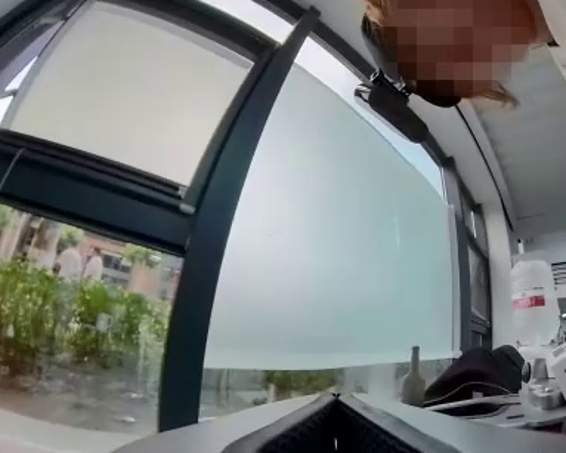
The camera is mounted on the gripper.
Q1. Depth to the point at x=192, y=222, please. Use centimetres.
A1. Roughly 50.6 centimetres.

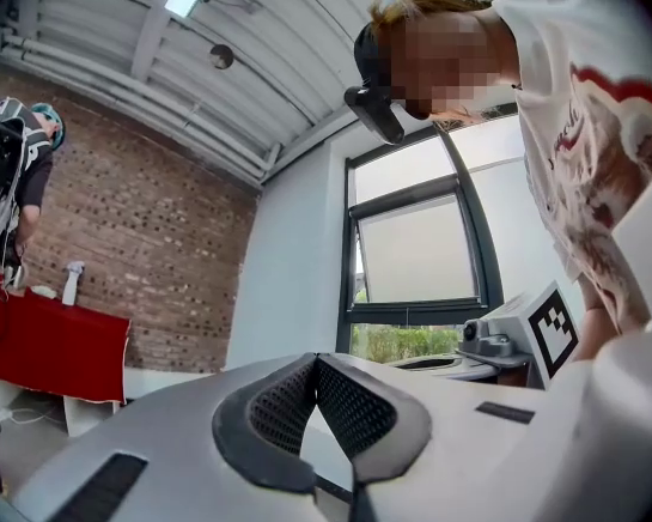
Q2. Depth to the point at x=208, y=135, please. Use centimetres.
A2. Roughly 141.0 centimetres.

